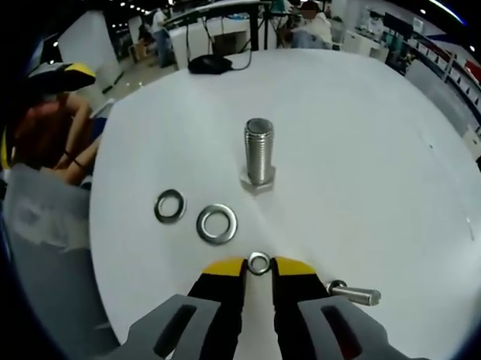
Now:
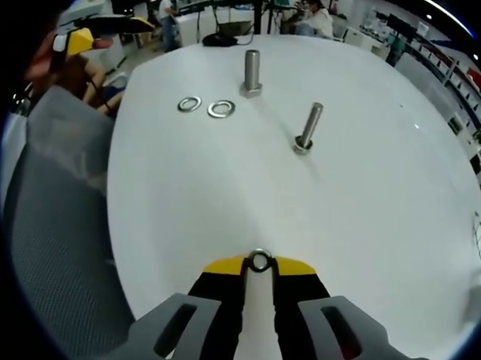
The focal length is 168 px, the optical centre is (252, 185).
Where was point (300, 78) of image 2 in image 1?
[326, 134]
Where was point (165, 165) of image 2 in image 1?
hidden
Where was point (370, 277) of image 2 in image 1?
out of view
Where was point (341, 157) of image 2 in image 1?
[375, 286]
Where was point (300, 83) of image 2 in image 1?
[328, 148]
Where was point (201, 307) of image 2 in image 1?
on the gripper
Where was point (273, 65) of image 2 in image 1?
[286, 109]
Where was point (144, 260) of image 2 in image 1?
out of view
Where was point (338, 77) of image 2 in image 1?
[369, 120]
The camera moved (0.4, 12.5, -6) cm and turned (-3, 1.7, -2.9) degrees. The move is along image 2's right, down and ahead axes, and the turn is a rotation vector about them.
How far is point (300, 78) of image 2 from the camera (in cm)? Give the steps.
Match in image 1: (326, 134)
Lens distortion: too large to triangulate
Depth by eye ~ 24.9 cm
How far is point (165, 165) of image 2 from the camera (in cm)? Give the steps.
Match in image 1: hidden, so can't triangulate
Depth by eye ~ 16.2 cm
